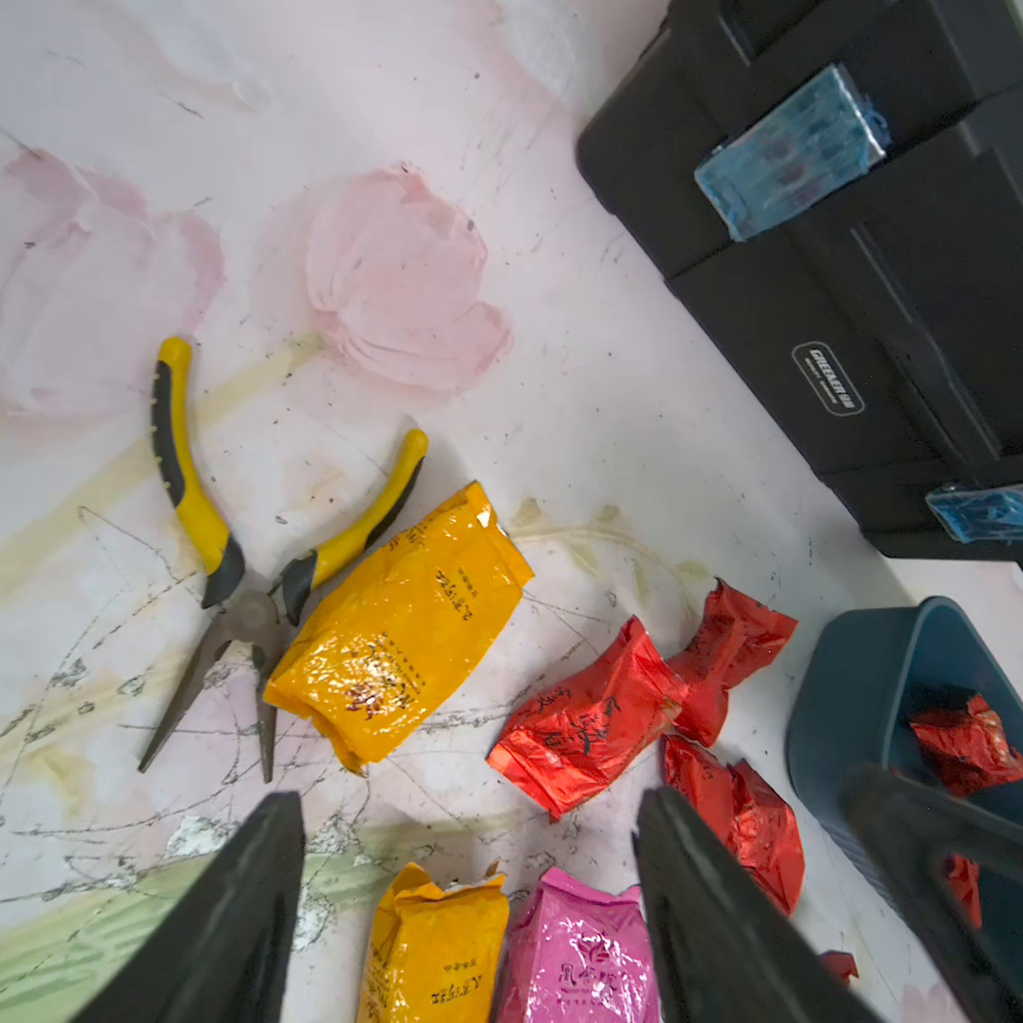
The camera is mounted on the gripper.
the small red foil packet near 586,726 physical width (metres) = 0.049
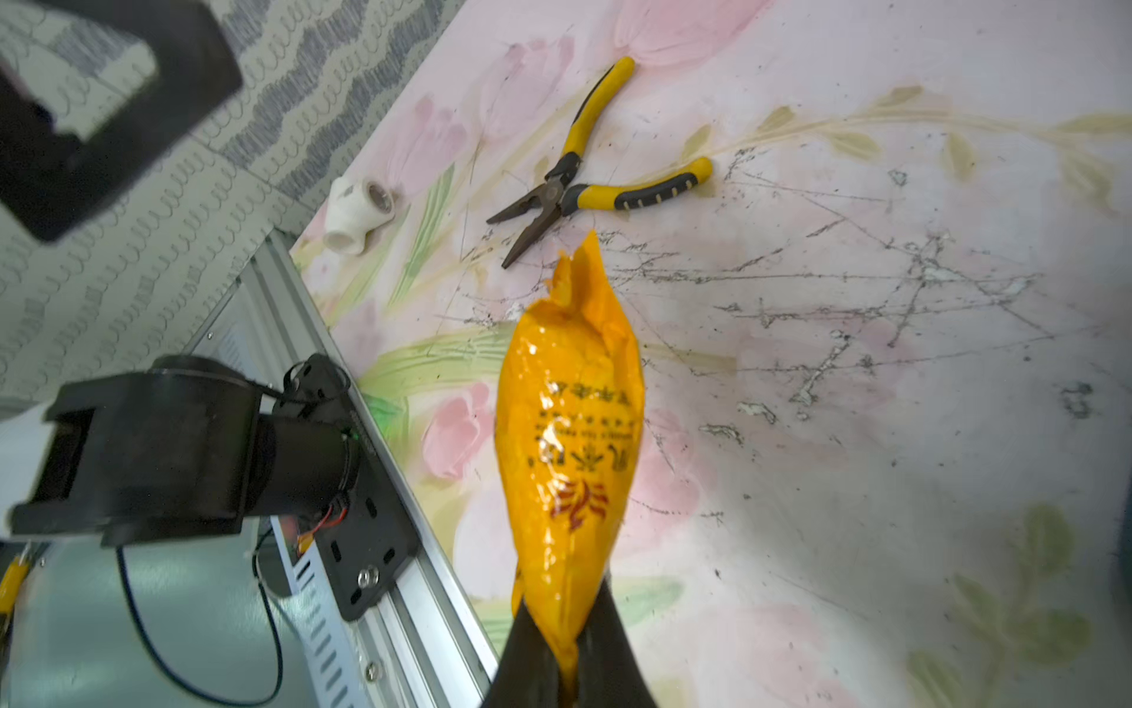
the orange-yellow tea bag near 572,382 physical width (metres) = 0.026
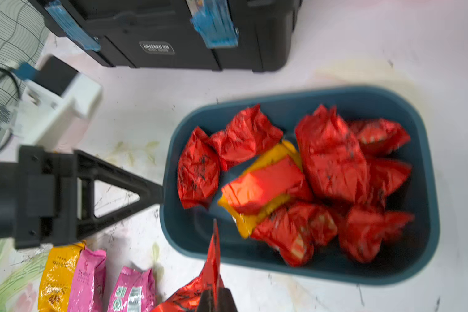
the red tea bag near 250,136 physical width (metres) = 0.048
